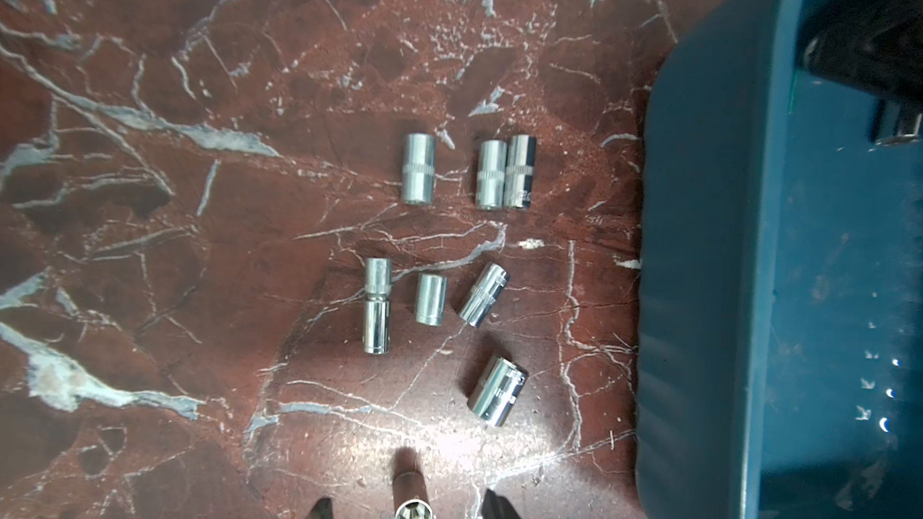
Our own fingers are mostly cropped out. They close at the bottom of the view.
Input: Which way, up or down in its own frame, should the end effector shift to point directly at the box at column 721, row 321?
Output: For pointing at the box at column 721, row 321, the required vertical shift in the gripper's own frame is up.
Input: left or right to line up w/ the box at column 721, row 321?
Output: The lateral correction needed for the box is to the right.
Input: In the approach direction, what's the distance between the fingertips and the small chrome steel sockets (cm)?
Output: In the pointing direction, the distance still to close between the jaws and the small chrome steel sockets is 6.9 centimetres.
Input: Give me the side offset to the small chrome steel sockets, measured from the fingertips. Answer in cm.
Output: Taken left-right from the claw, the small chrome steel sockets are located 0.8 centimetres to the right.
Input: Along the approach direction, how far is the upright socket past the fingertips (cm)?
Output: In the pointing direction, the distance still to close between the jaws and the upright socket is 3.5 centimetres.
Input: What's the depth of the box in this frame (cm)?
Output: In this image, the depth of the box is roughly 11.2 centimetres.
